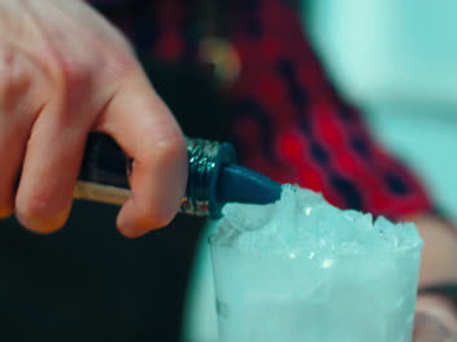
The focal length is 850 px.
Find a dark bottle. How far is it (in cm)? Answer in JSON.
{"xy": [201, 178], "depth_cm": 32.3}
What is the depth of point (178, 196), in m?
0.33
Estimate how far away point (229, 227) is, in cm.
30.9
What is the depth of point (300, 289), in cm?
29.1
